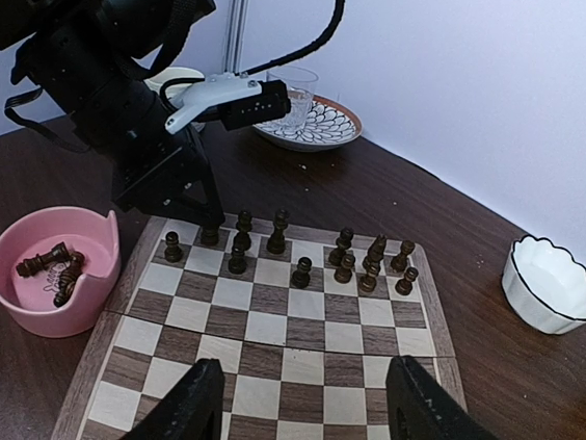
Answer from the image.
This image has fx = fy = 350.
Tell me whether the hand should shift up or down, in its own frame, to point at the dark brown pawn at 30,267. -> Shift down.
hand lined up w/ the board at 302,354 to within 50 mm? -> no
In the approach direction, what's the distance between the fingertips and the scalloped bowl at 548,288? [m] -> 0.222 m in the pointing direction.
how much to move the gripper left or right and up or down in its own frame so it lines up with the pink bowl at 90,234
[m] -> The alignment correction needed for the pink bowl at 90,234 in the gripper's own frame is 0.207 m to the left and 0.076 m down.
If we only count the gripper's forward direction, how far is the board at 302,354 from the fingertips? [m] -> It's 0.110 m.
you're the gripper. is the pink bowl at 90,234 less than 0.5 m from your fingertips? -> yes
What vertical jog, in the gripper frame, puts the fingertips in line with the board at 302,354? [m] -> The up/down offset of the board at 302,354 from the tool axis, in the gripper's own frame, is 0.122 m down.
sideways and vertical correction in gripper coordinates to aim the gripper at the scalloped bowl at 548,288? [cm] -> It's 31.8 cm to the right and 17.9 cm down in the gripper's frame.
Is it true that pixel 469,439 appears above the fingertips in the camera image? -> No.
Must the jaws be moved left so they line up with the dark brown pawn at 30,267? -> yes
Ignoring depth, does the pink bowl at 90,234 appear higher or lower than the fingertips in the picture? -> In the picture, the pink bowl at 90,234 appears higher than the fingertips.
